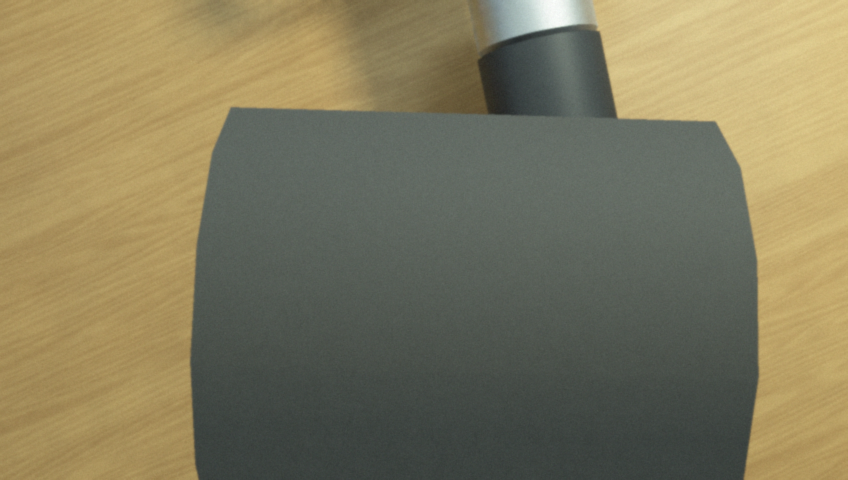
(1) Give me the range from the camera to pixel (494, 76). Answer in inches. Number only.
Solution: 17.7
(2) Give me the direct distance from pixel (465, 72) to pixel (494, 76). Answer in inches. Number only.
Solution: 3.5
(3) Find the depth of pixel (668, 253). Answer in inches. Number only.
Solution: 5.8
